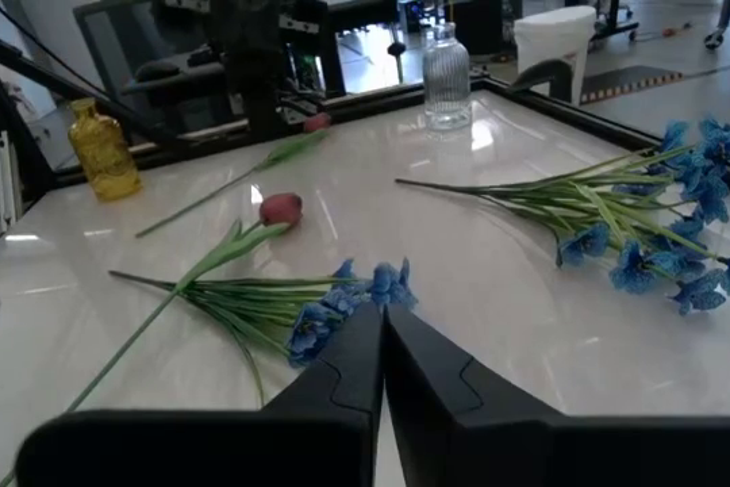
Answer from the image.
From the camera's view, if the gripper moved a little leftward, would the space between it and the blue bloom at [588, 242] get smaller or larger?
larger

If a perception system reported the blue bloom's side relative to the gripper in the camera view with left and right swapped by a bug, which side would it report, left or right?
left

